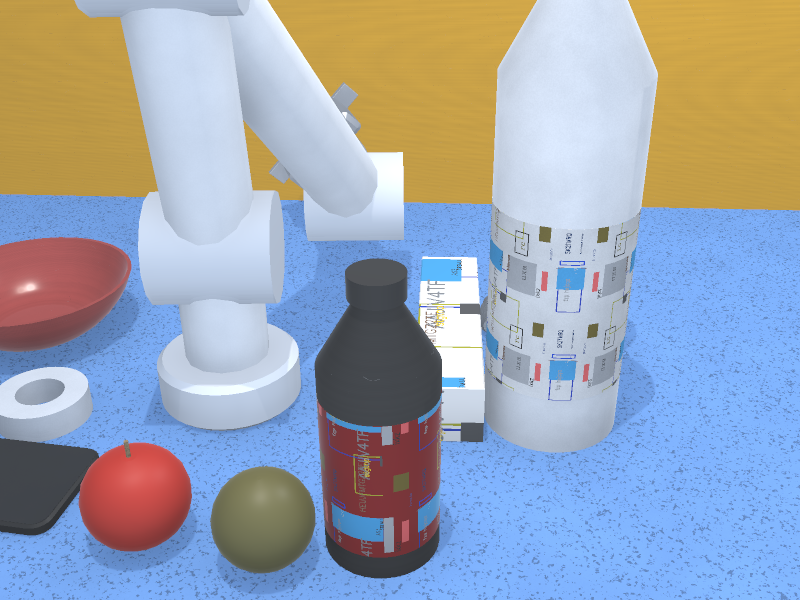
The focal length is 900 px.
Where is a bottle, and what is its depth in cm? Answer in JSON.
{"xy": [379, 428], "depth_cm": 43.2}
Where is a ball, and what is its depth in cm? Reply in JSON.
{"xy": [263, 519], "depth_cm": 45.2}
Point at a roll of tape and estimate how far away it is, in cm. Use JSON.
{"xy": [46, 415], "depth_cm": 58.0}
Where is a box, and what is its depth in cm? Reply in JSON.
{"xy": [455, 342], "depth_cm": 61.1}
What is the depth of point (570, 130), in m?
0.473
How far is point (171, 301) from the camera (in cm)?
57.0
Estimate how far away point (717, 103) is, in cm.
102.7
